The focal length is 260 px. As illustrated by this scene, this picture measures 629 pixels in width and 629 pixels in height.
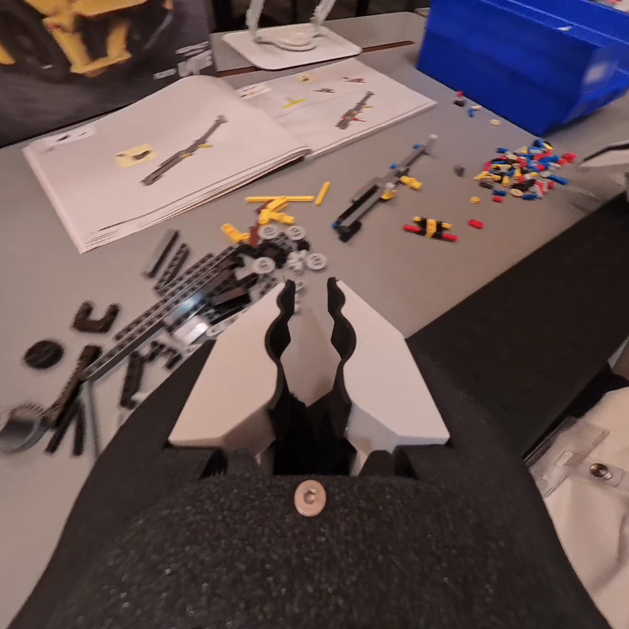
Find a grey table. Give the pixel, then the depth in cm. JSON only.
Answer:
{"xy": [391, 306], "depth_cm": 23.2}

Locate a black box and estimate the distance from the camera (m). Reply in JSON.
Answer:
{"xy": [85, 58], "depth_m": 0.298}

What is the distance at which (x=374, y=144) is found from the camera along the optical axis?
0.357 m

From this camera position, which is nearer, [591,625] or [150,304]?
[591,625]

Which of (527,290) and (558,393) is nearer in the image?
(558,393)

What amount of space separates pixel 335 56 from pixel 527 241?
48.3 centimetres

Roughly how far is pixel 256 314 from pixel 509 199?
36.3 centimetres

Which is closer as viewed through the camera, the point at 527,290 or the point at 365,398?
the point at 365,398

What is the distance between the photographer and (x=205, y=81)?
346mm

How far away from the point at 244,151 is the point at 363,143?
0.523ft

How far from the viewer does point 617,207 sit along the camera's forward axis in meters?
0.301

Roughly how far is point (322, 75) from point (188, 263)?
16.79 inches

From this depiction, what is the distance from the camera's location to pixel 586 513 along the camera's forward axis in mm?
158

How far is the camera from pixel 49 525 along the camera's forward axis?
14.3 cm

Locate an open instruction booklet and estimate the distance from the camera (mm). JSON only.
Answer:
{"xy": [190, 153], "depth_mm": 308}

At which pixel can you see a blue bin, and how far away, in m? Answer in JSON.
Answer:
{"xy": [531, 58], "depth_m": 0.362}

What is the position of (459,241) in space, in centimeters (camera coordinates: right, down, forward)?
(15.3, -7.6, 27.7)

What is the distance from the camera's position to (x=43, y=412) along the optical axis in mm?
167

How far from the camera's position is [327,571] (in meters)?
0.041

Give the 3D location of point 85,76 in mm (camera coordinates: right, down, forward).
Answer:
(-266, -276, 306)

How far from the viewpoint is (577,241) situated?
264mm
